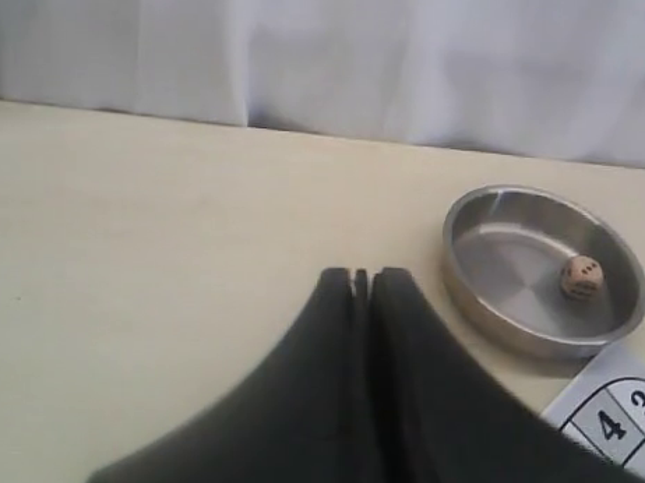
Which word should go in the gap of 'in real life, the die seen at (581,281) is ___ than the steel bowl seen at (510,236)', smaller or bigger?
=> smaller
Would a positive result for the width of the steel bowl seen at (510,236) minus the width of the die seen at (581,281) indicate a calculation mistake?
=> no
